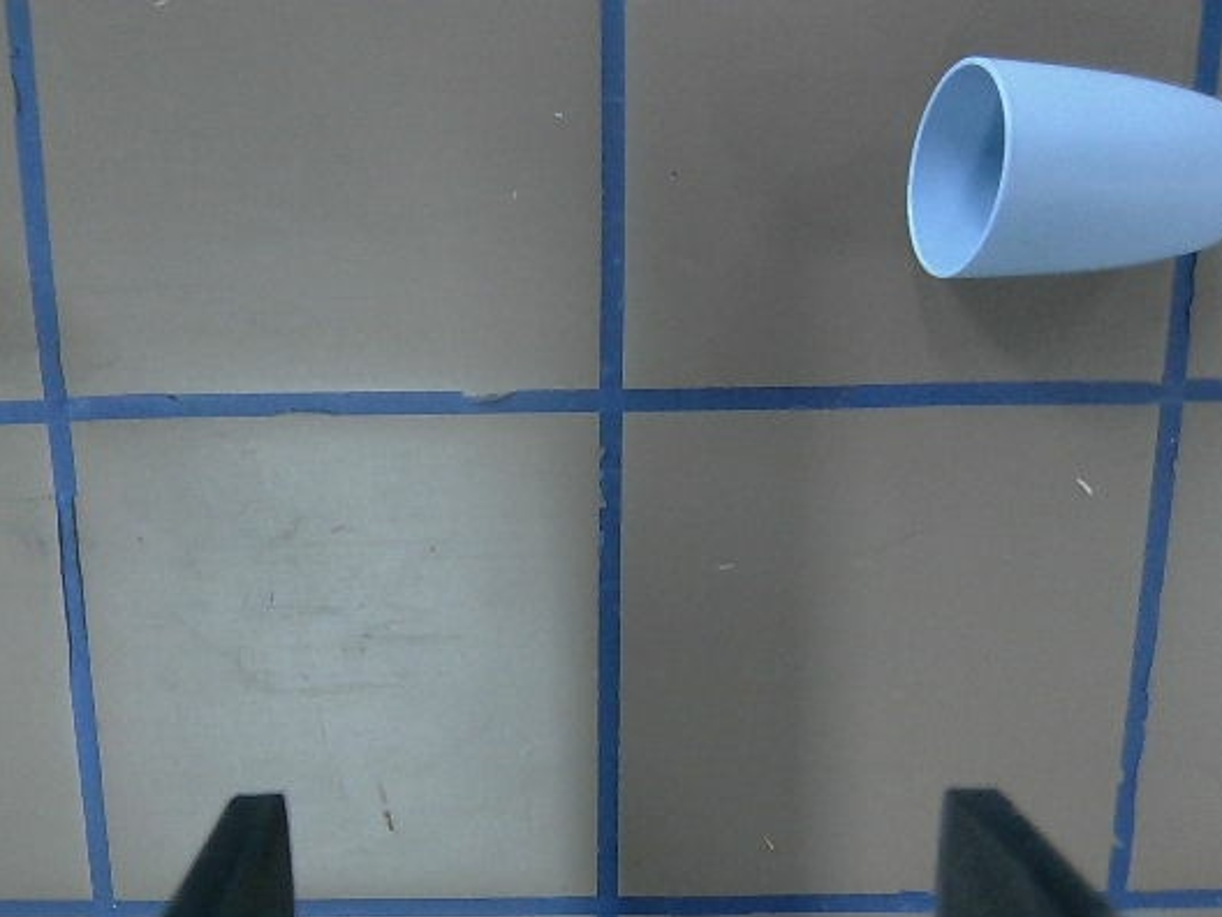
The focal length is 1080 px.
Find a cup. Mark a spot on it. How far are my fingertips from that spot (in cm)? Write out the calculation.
Where the fingertips would meet: at (613, 815), depth ≈ 15.9 cm
Cup: at (1049, 167), depth ≈ 37.4 cm
Forward = object depth - fingertip depth = 37.4 - 15.9 = 21.5 cm
Right of the fingertips ≈ 16.7 cm
Down from the fingertips ≈ -17.2 cm
Distance = √(forward² + right² + down²) = √(21.5² + 16.7² + (-17.2)²) = 32.2 cm
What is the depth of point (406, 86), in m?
0.436
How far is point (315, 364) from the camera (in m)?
0.459
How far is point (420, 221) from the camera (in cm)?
44.6
